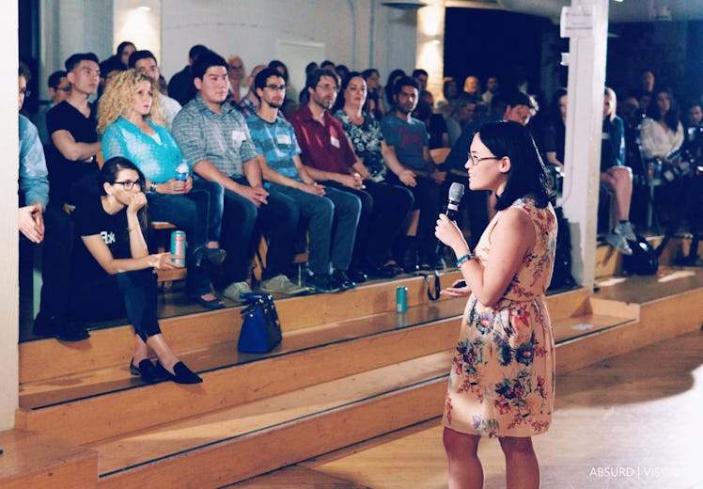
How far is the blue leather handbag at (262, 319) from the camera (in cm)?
437.9
